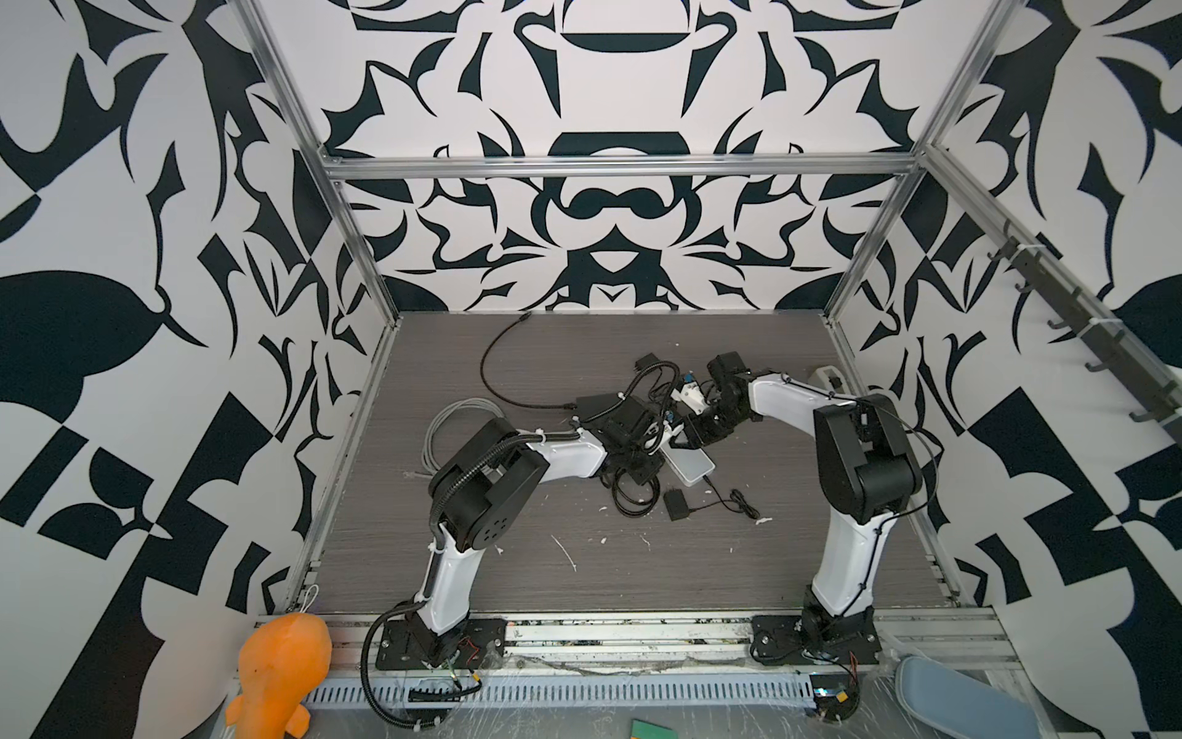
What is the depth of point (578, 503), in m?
0.91
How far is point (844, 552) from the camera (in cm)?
59.5
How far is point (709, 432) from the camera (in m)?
0.88
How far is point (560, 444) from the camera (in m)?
0.61
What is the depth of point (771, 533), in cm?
88.2
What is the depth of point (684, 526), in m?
0.89
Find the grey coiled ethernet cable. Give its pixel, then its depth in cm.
(439, 417), 101.6 cm
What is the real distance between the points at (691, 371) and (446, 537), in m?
0.57
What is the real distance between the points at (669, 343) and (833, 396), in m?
0.61
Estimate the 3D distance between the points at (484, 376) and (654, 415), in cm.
49.1
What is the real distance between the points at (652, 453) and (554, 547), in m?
0.25
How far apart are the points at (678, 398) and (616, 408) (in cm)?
20.4
